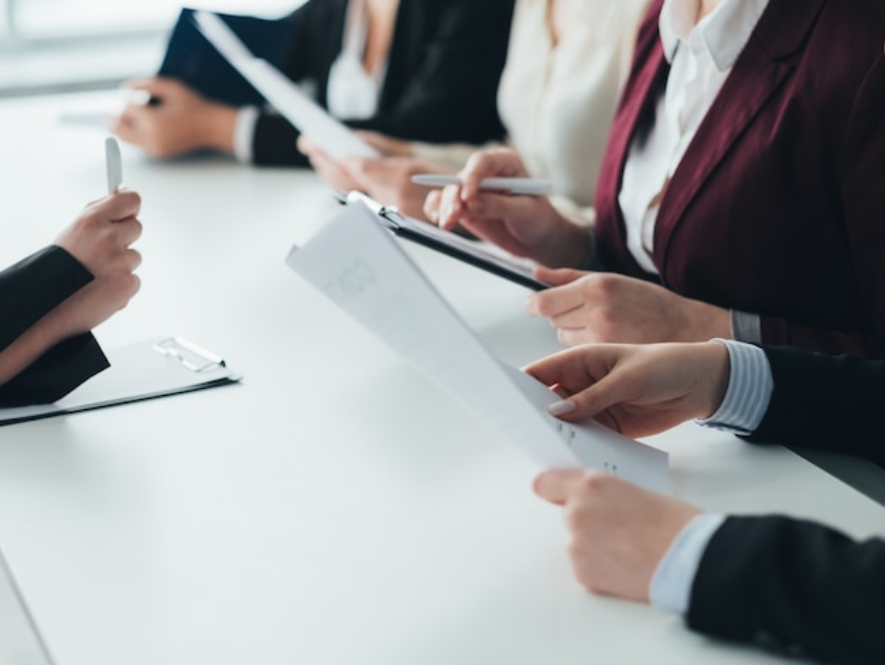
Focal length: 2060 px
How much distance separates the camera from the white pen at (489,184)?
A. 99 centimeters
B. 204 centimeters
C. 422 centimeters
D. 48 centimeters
B
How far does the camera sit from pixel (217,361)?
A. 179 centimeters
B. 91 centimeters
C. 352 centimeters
A
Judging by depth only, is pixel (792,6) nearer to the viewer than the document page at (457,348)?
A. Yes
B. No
B
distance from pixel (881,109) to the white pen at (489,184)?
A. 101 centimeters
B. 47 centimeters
B
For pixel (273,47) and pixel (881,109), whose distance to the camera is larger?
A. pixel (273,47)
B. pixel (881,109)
A
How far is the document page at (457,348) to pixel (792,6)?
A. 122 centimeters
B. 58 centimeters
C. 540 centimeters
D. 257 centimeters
B
